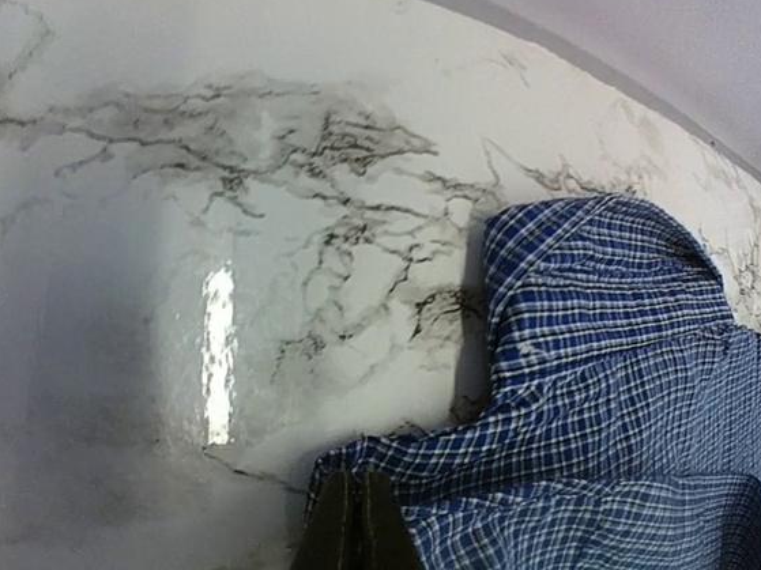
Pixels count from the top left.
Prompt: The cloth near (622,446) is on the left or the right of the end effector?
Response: Right

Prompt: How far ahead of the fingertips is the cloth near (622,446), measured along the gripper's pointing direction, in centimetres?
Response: Approx. 3.8 centimetres

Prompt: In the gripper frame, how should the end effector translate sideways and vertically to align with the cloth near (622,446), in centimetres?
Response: 10.1 centimetres to the right; 4.0 centimetres down

